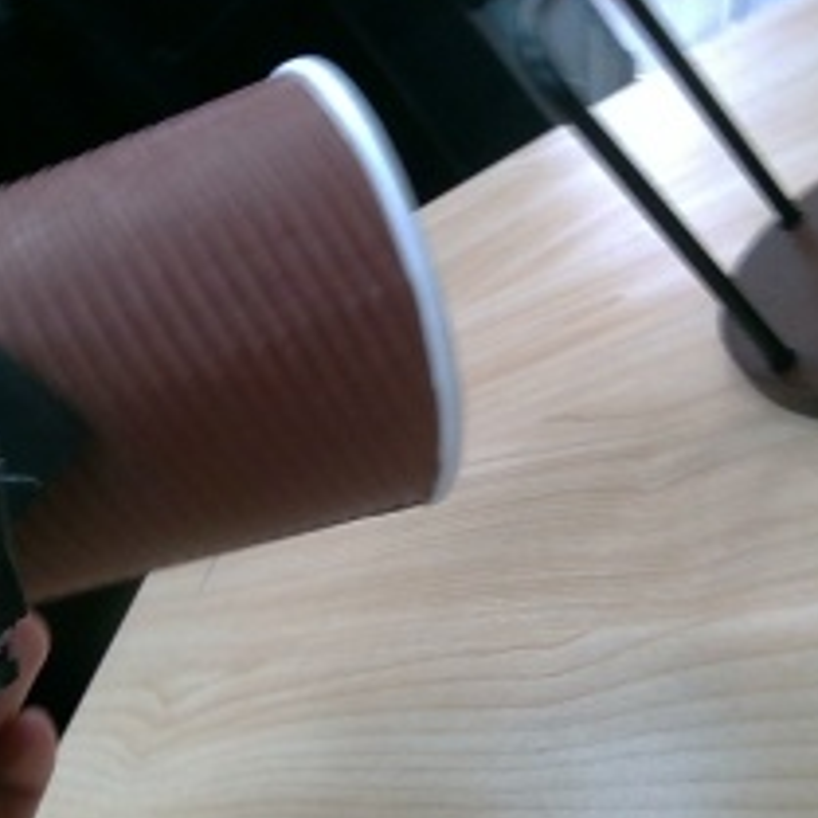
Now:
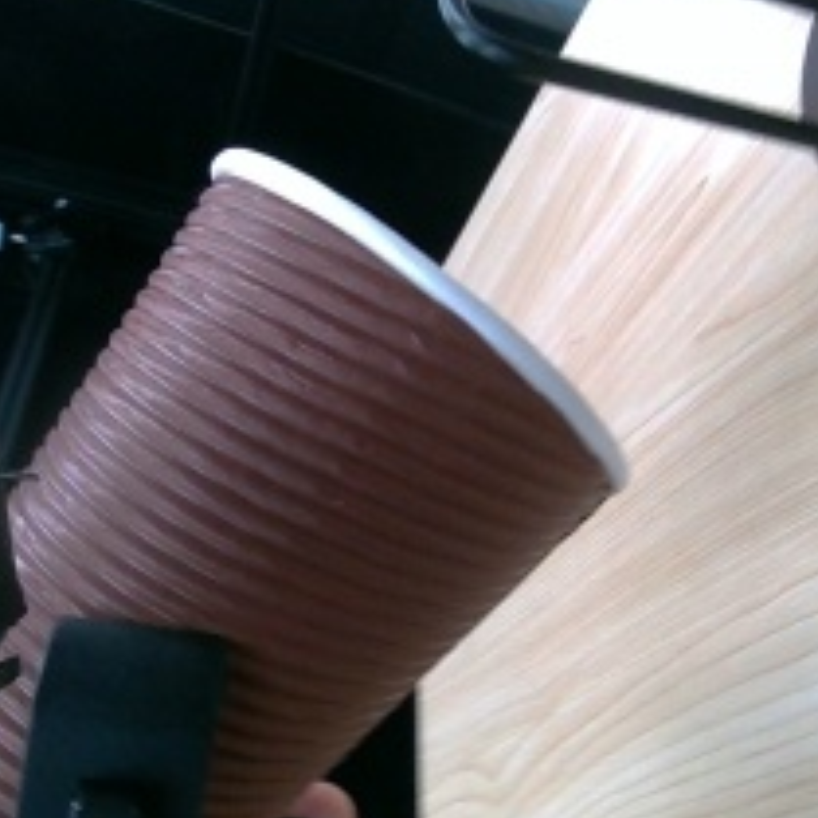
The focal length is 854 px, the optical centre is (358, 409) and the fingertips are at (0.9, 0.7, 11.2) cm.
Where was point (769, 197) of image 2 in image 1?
[664, 337]
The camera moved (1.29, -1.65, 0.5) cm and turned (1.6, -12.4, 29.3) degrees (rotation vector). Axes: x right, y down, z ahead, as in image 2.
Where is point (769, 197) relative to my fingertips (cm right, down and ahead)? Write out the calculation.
In image 1: (664, 337)
Lens distortion: small
Without the rotation = (664, 337) rotated by (-1.6, 12.4, -29.3) degrees = (804, 151)
Parallax in y = 151 - 197 = -46 px
Pixels from centre = 151 - 409 = -258 px
Depth = (focal length * move down - pixels from centre * move ahead) / parallax = (854 * (-1.65) - (-258) * 0.5) / (-46) = (-1409.1 - (-129)) / (-46) = -1280.1 / (-46) = 27.8 cm
Right of the camera ≈ 13.5 cm
Down from the camera ≈ -7.0 cm
Offset = (right, down, depth) - fingertips = (13.5, -7.0, 27.8) - (0.9, 0.7, 11.2) = (12.6, -7.7, 16.6) cm
If I closed now, would that point be between the fingertips? no
